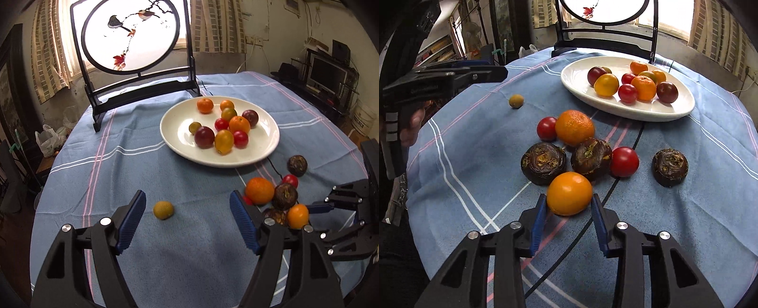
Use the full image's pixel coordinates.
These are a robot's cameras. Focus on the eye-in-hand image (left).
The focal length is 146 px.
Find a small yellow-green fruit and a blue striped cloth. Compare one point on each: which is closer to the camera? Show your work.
Small yellow-green fruit: at (163, 210), depth ≈ 18.1 cm
Blue striped cloth: at (142, 154), depth ≈ 28.7 cm
Compare the depths: 18.1 < 28.7
Closer to the camera: small yellow-green fruit
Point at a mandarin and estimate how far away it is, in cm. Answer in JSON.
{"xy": [259, 190], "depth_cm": 17.4}
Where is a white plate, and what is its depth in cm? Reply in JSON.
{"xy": [265, 151], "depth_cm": 23.5}
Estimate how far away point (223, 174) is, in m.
0.24
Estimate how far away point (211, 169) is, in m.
0.25
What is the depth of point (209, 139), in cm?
25.9
